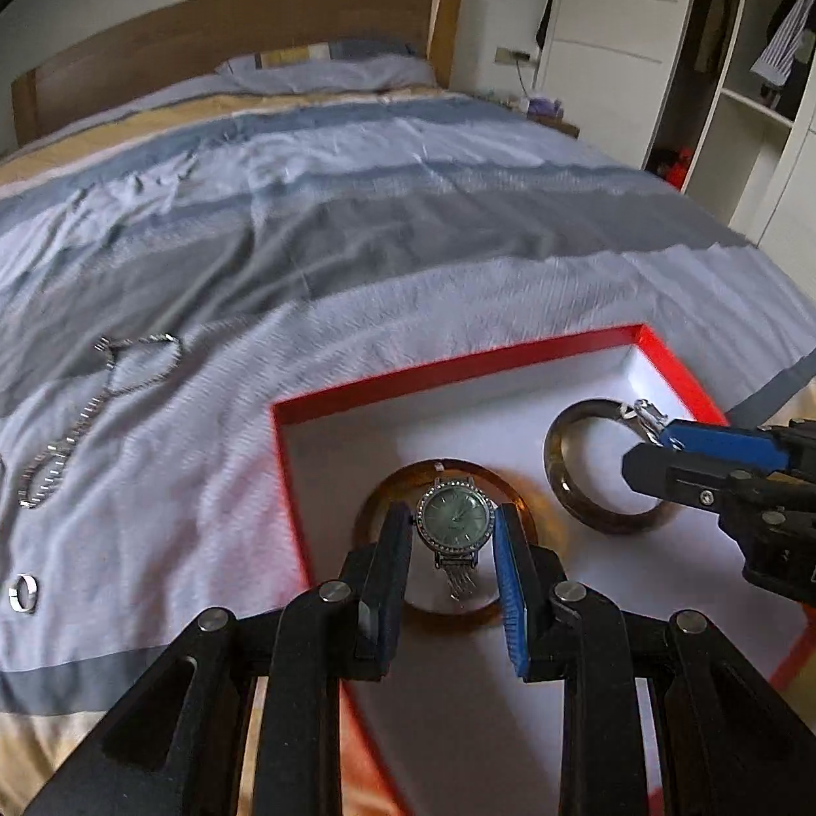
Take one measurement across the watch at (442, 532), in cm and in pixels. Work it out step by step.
Actual size ≈ 2.0 cm
Edge pixels: (415, 524), (484, 544)
Size in pixels = √((484 − 415)² + (544 − 524)²) = 72 px
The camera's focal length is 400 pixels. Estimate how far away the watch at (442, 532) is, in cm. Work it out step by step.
Distance = focal length × actual size ÷ size in pixels = 400 × 2.0 ÷ 72 = 11.1 cm
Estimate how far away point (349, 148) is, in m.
0.484
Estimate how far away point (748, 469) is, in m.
0.104
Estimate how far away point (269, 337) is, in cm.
22.3
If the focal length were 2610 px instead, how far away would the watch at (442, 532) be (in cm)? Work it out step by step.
Distance = focal length × actual size ÷ size in pixels = 2610 × 2.0 ÷ 72 = 72.5 cm
